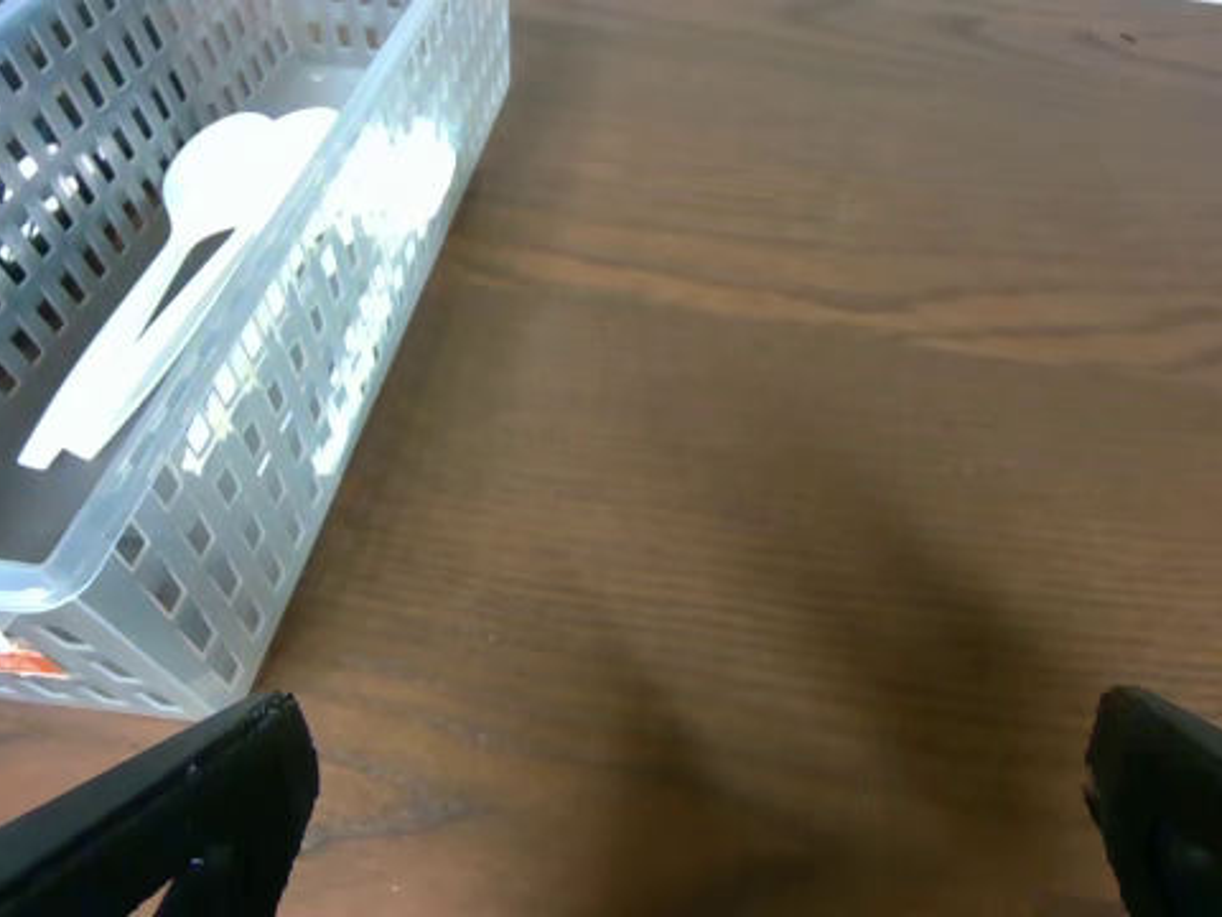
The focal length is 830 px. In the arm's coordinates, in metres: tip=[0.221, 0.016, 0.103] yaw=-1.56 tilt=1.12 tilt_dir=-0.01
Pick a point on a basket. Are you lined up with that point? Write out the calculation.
Basket: at (362, 304)
Where the gripper would land, going straight down: below the picture
Error right in the picture ≈ -0.090 m
Error up in the picture ≈ 0.147 m
Picture right, in the arm's axes = (cos(yaw), sin(yaw)) = (cos(-1.56), sin(-1.56)) = (0.011, -1.000)
Picture up, in the arm's axes = (-sin(yaw), cos(yaw)) = (1.000, 0.011)
Move = error right × picture right + error up × picture up = -0.090 × (0.011, -1.000) + 0.147 × (1.000, 0.011) = (0.146, 0.092) m
New position = tip + move = (0.221, 0.016) + (0.146, 0.092) = (0.367, 0.108) m
Length of the move = √(0.146² + 0.092²) = 0.173 m
Lined up (within 0.02 m)? 0.173 ≥ 0.02, so no
